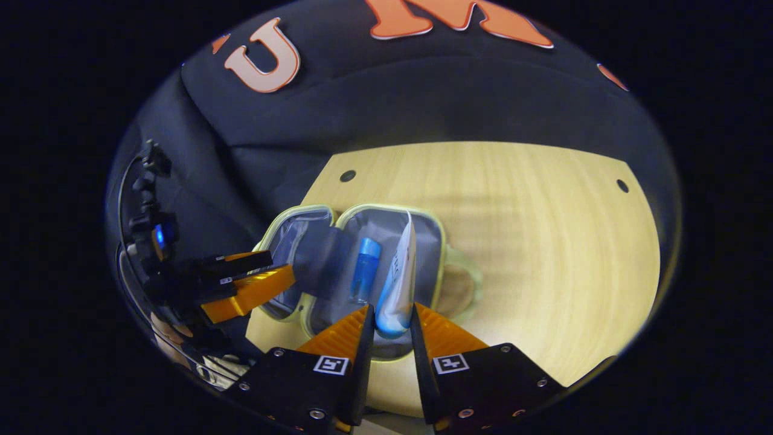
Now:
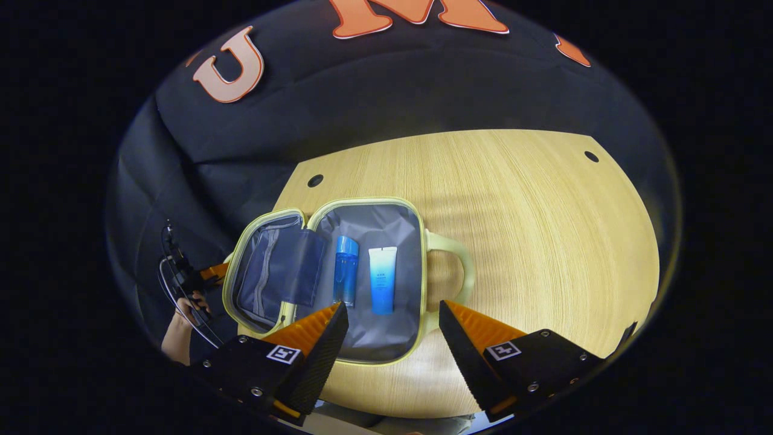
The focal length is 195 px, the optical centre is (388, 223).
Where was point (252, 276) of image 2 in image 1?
[277, 264]
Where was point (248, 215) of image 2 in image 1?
[279, 200]
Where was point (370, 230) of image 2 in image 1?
[394, 235]
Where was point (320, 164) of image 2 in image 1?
[355, 159]
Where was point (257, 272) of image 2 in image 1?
[283, 260]
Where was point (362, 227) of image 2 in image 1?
[387, 231]
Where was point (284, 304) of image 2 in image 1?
[304, 295]
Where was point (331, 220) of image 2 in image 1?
[359, 220]
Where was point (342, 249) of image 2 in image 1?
[364, 250]
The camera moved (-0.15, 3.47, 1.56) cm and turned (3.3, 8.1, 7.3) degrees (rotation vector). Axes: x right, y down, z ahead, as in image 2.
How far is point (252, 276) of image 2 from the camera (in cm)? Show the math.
Match in image 1: (277, 264)
Lens distortion: too large to triangulate
Depth ≈ 35.6 cm
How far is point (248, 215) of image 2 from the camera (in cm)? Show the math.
Match in image 1: (279, 200)
Lens distortion: too large to triangulate
Depth ≈ 67.9 cm
